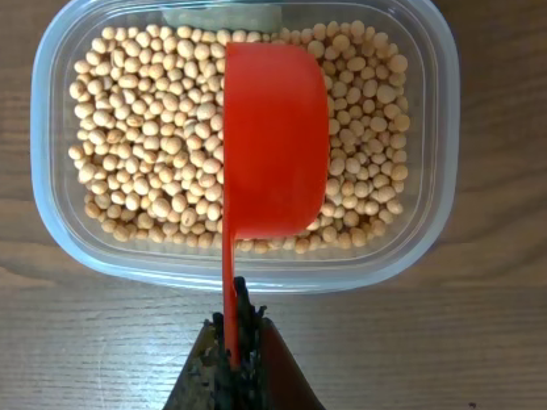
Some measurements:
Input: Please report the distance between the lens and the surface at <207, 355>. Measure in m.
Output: 0.080m
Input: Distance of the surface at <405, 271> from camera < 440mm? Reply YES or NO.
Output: YES
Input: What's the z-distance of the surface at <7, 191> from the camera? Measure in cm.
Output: 23.4cm
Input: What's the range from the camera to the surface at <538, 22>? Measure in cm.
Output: 22.3cm
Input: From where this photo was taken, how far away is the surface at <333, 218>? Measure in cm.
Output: 17.9cm
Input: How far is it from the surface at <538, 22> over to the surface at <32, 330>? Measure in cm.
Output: 31.8cm
